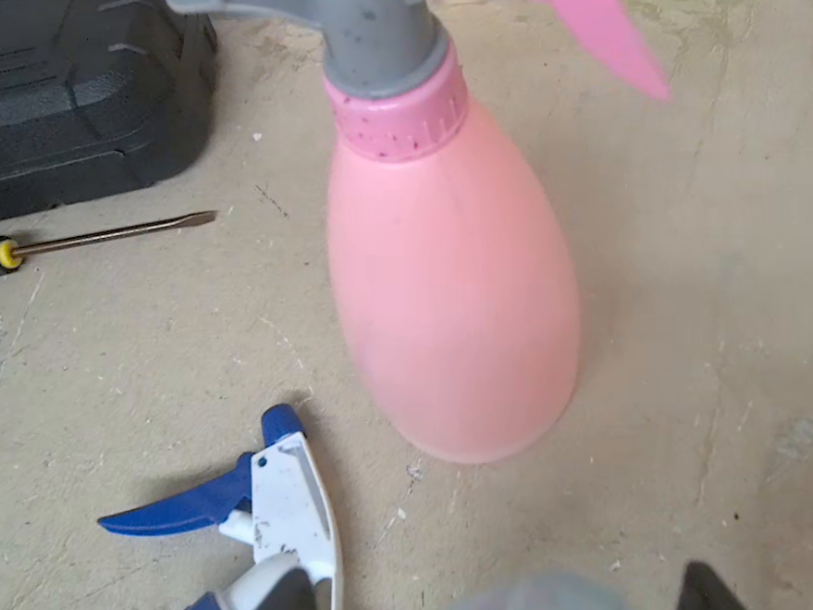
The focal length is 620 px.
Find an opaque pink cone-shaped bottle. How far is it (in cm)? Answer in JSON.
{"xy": [449, 253], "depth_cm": 15.5}
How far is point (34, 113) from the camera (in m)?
0.280
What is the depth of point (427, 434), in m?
0.219
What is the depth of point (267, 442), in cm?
23.9
